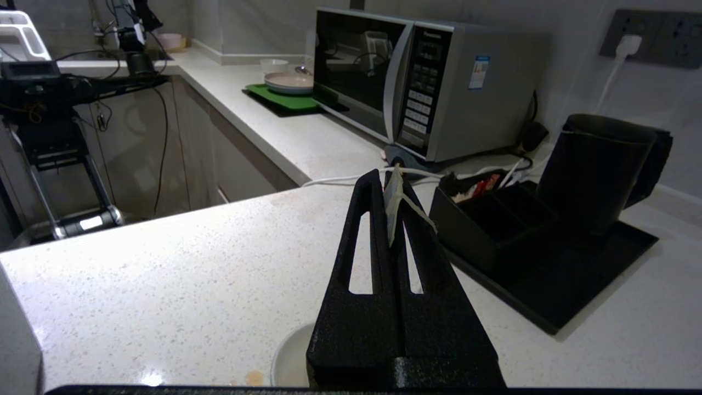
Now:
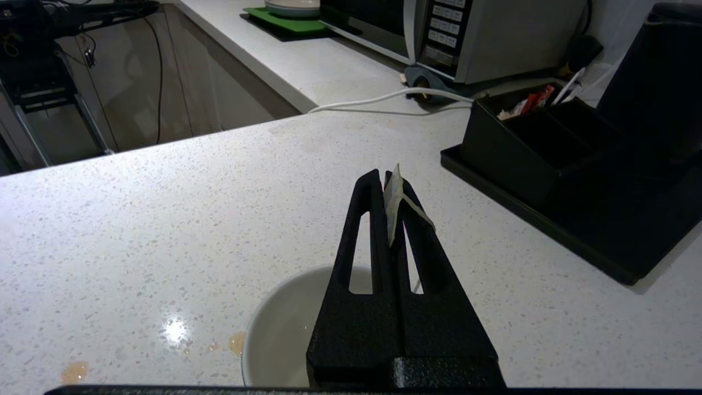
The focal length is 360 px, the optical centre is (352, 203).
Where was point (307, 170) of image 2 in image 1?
[303, 238]
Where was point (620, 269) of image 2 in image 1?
[546, 322]
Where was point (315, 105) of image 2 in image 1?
[308, 179]
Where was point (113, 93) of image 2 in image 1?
[117, 151]
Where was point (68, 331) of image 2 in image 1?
[119, 370]
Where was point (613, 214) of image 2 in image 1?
[546, 276]
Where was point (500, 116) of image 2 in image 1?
[456, 198]
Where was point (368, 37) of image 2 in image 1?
[354, 116]
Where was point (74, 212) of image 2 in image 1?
[114, 272]
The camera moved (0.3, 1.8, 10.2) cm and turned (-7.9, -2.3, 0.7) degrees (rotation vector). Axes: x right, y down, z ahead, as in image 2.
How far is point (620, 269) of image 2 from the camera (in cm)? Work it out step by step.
Match in image 1: (546, 322)
Lens distortion: small
Corrected for the turn = (546, 322) rotated by (7.9, 2.3, -0.7) degrees = (559, 269)
Parallax in x = 559 - 620 = -61 px
Pixels from centre = 559 - 352 = 207 px
Depth = (focal length · move right - pixels from centre · move ahead) / parallax = (360 · 0.3 - 207 · 10.2) / (-61) = (108 - 2111.4) / (-61) = -2003.4 / (-61) = 32.8 cm
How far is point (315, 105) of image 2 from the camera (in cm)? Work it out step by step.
Match in image 1: (308, 179)
Lens distortion: small
Corrected for the turn = (308, 179) rotated by (7.9, 2.3, -0.7) degrees = (321, 129)
Parallax in y = 129 - 105 = 24 px
Pixels from centre = 129 - 203 = -74 px
Depth = (focal length · move down - pixels from centre · move ahead) / parallax = (360 · 1.8 - (-74) · 10.2) / 24 = (648 - (-754.8)) / 24 = 1402.8 / 24 = 58.4 cm
